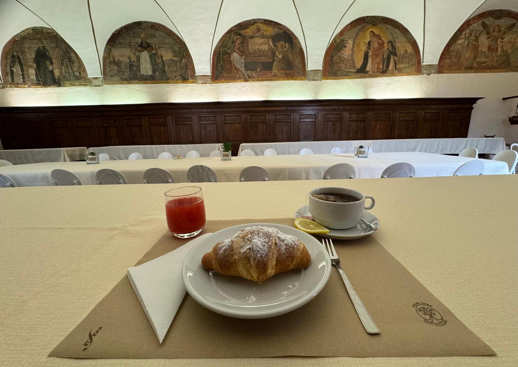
Input: Quick question, how long is the saucer at <346, 232>, in centimeters? Digits only.
Output: 14.9
Input: Work out how long the brown paper placemat at <291, 327> is. Measure in centimeters. Digits only.
Output: 44.8
Input: Check which of the silver fork at <352, 292> and the brown paper placemat at <291, 327> is farther from the camera.
Output: silver fork
Input: Which object, the croissant at <257, 254> or the white ceramic plate at <251, 291>, has the longer longest side?
Output: white ceramic plate
Input: Estimate how far from the lens the saucer at <346, 232> is. Measure in centimeters. Digits only.
Output: 43.8
Input: How far from the camera would you say the white ceramic plate at <251, 291> is, in centimeters? Digits only.
Output: 29.1
